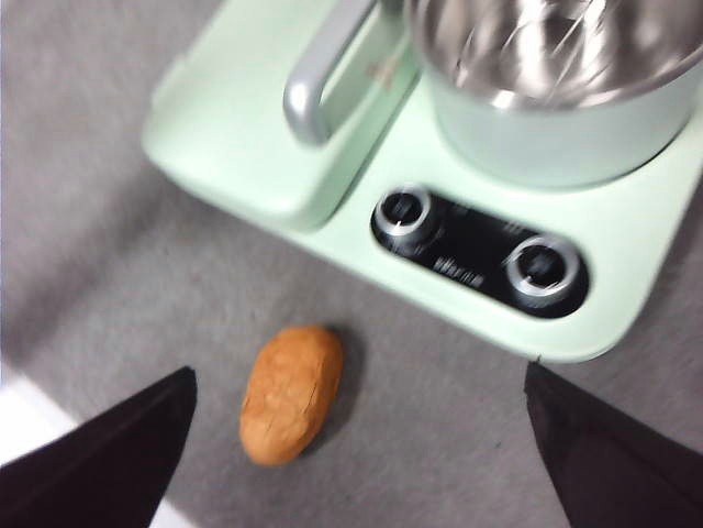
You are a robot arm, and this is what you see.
- If a line-scan sensor read this frame column by column starting from the left edge, which would it capture first, the potato or the knob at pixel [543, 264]?
- The potato.
- Suppose the image were accidentally flipped horizontally. Would the knob then show up to the right or left of the potato?
- Left.
- To drag the pot at pixel [575, 125] toward the centre of the photo, which way should it be pulled, right or left?
- Left.
